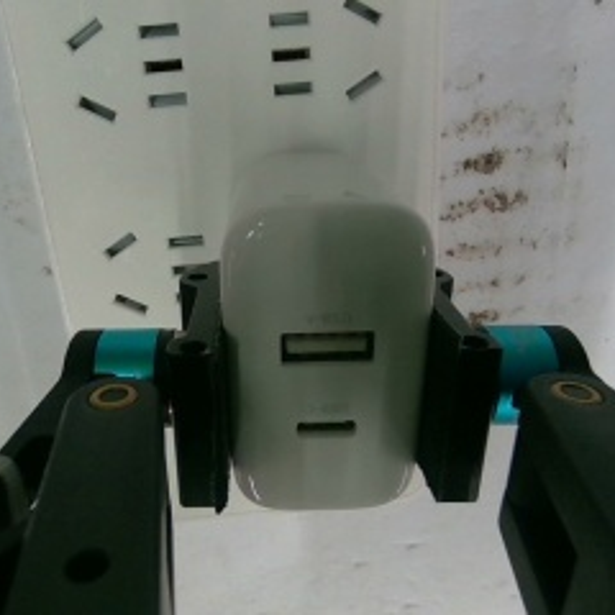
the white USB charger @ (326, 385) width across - 3.1cm
